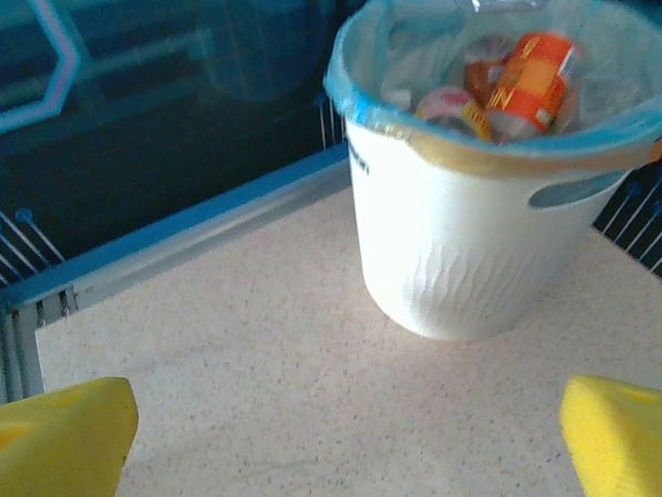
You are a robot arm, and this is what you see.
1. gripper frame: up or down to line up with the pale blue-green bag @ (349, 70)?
up
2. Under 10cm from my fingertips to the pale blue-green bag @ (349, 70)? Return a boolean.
false
